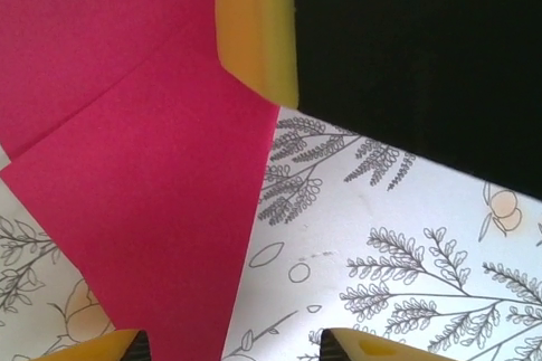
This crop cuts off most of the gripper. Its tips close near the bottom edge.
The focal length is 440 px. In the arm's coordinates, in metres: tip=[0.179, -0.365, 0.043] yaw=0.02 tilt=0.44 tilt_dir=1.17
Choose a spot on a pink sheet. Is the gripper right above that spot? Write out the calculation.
Pink sheet: pixel (146, 142)
Spot straight below the gripper: (215, 305)
Error right in the image ≈ -0.017 m
Error up in the image ≈ 0.046 m
Image right, in the arm's axes = (cos(yaw), sin(yaw)) = (cos(0.02), sin(0.02)) = (1.000, 0.020)
Image up, in the arm's axes = (-sin(yaw), cos(yaw)) = (-0.020, 1.000)
Move = error right * image right + error up * image up = -0.017 * (1.000, 0.020) + 0.046 * (-0.020, 1.000) = (-0.018, 0.046) m
Target = tip + move = (0.179, -0.365) + (-0.018, 0.046) = (0.161, -0.319) m
Length of the move = sqrt((-0.018)^2 + 0.046^2) = 0.049 m
Lined up (within 0.02 m)? 0.049 >= 0.02, so no
